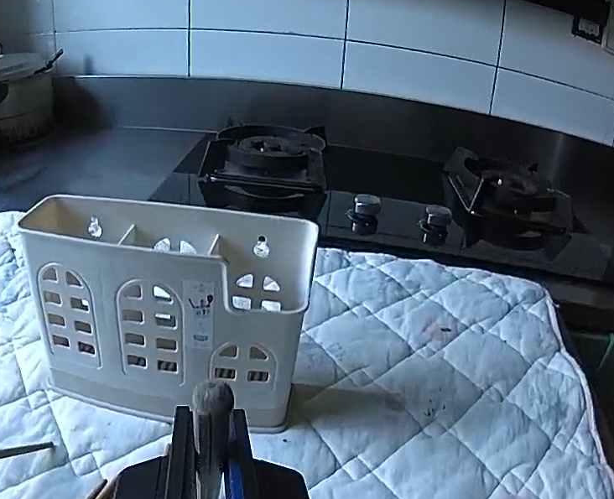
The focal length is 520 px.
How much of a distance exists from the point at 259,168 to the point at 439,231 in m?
0.30

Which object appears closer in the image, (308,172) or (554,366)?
(554,366)

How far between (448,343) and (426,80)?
71.6 centimetres

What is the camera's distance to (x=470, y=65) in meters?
1.01

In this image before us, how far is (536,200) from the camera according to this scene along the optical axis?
0.82 m

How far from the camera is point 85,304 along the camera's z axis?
315 millimetres

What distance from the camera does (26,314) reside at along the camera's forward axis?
1.433 ft

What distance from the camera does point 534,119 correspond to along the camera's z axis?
1.05 metres

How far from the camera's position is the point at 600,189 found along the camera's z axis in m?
1.06

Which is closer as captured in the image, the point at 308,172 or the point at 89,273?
the point at 89,273

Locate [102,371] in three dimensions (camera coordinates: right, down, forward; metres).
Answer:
(-0.144, 0.087, 0.341)

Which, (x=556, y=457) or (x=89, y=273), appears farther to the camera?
(x=556, y=457)

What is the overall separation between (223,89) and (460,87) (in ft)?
1.65

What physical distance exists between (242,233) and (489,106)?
0.88 metres

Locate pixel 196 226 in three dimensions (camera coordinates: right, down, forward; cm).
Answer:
(-7.5, -1.6, 35.0)

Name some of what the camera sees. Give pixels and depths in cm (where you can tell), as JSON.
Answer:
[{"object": "pot", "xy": [7, 94], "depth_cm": 87.3}, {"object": "gas stove", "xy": [389, 194]}]

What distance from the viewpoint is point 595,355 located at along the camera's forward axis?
0.66 meters

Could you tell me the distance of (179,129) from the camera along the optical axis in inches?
42.67
